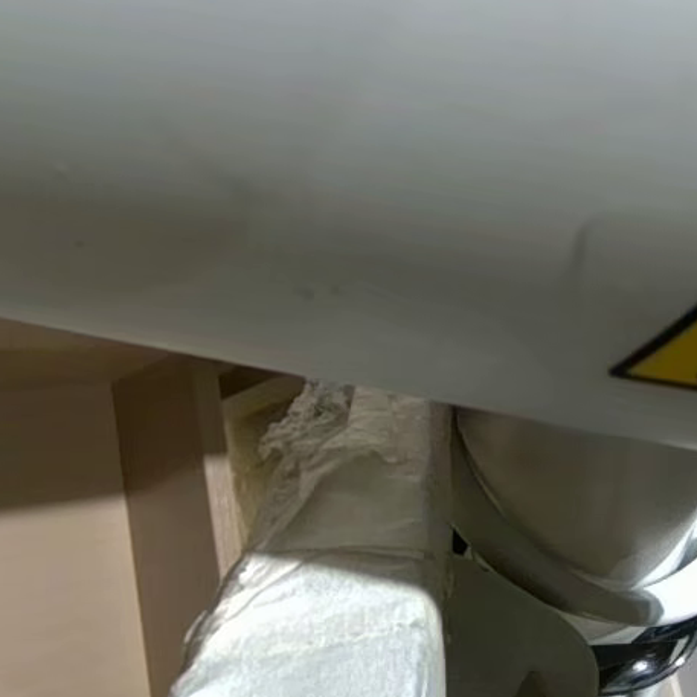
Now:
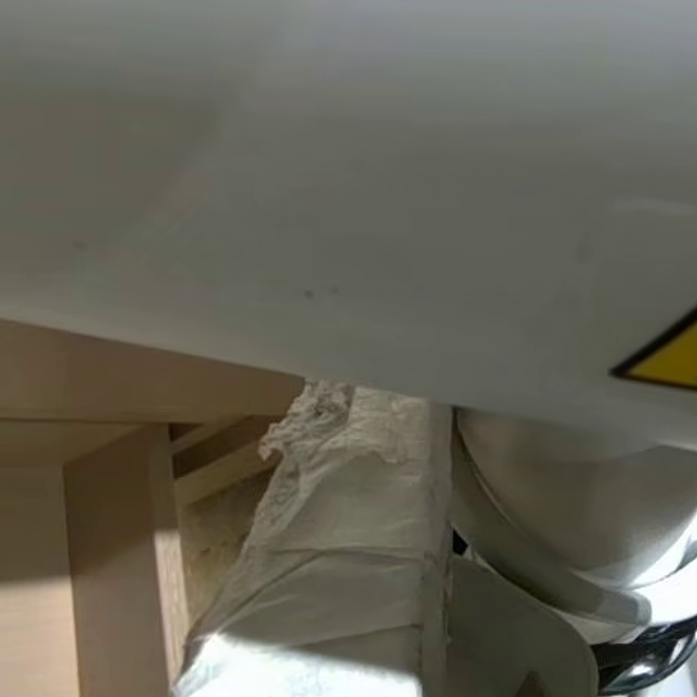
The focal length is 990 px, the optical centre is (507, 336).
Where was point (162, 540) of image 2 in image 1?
[212, 465]
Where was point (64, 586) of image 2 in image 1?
[119, 504]
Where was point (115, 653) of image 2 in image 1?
[171, 573]
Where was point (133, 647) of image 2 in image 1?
[189, 566]
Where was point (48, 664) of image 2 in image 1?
[107, 581]
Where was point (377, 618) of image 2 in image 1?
moved
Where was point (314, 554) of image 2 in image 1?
on the gripper
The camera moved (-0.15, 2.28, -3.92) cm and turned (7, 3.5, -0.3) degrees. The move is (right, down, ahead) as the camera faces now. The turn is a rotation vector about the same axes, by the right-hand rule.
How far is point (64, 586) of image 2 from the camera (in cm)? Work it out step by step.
Same point in image 1: (119, 504)
Lens distortion: small
Corrected for the turn = (119, 504) rotated by (-7, -3.5, 0.3) degrees = (33, 636)
Shift in y = 636 − 586 = 50 px
Pixels from centre = 636 − 336 = 300 px
Depth = (focal length × move down − pixels from centre × move ahead) ÷ shift = (990 × 2.28 − 300 × (-3.92)) ÷ 50 = (2257.2 − (-1176)) ÷ 50 = 3433.2 ÷ 50 = 68.7 cm
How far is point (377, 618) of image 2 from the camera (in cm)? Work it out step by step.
Same point in image 1: it moved, so can't triangulate
Depth by eye ≈ 8.6 cm
